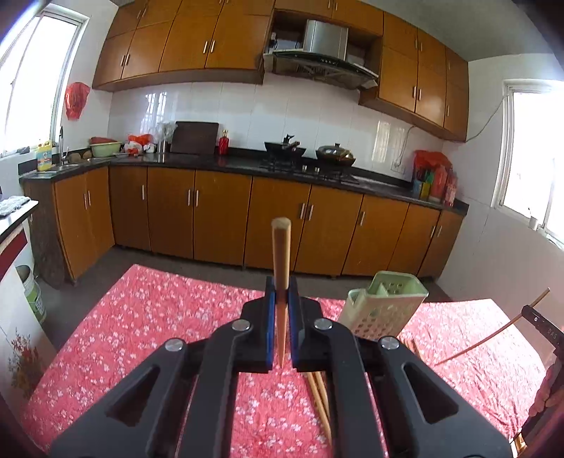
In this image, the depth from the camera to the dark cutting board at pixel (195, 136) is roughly 1.65 m.
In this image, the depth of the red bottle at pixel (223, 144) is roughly 1.69 m.
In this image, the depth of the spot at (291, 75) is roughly 1.52 m.
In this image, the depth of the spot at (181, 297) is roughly 0.40 m.
